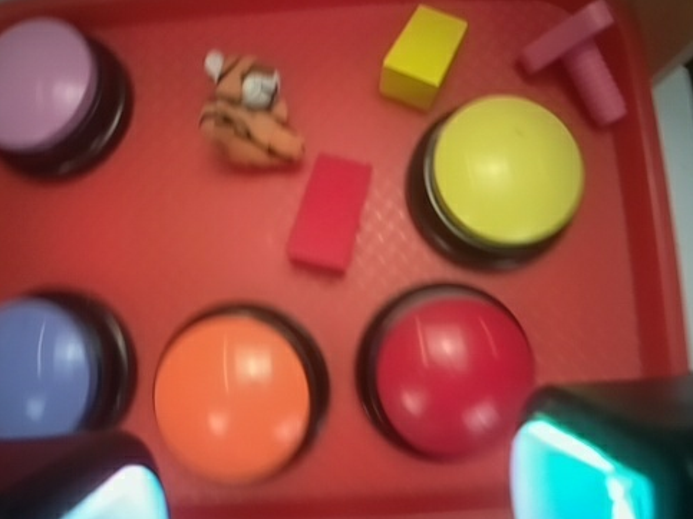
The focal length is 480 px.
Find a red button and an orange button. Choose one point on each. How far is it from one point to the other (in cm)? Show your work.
Red button: pixel (448, 374), depth ≈ 21.1 cm
Orange button: pixel (233, 396), depth ≈ 21.2 cm
Gap across the image ≈ 9.7 cm
Depth gap = 21.2 - 21.1 = 0.1 cm
Distance = sqrt(gap across the image^2 + depth gap^2) = sqrt(9.7^2 + 0.1^2) = 9.7 cm
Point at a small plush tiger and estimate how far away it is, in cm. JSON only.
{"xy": [247, 112], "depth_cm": 22.5}
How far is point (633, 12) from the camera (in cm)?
24.4
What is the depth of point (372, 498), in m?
0.235
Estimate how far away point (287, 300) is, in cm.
24.5
